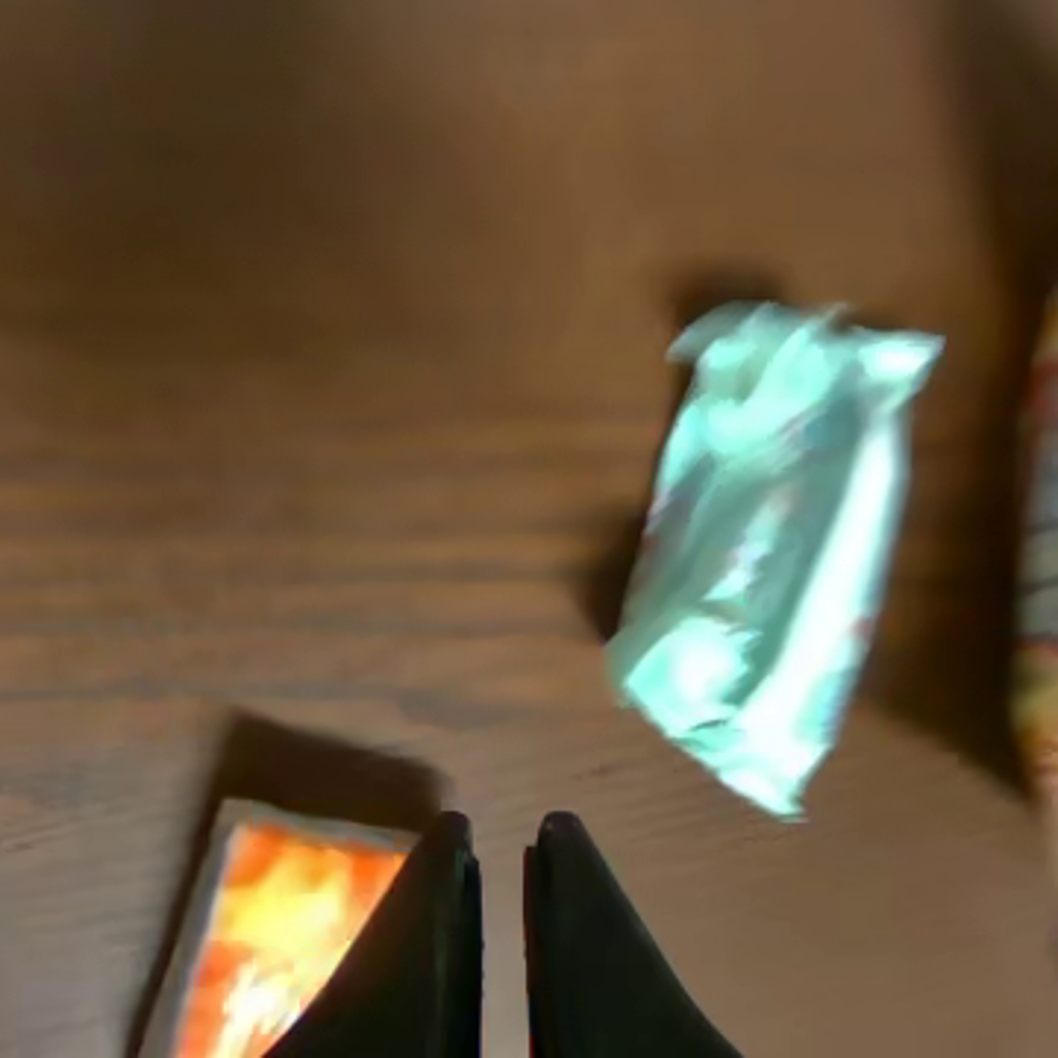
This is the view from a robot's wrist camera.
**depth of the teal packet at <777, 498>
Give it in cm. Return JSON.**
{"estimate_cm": 21.8}

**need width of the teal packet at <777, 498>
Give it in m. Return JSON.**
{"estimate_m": 0.054}

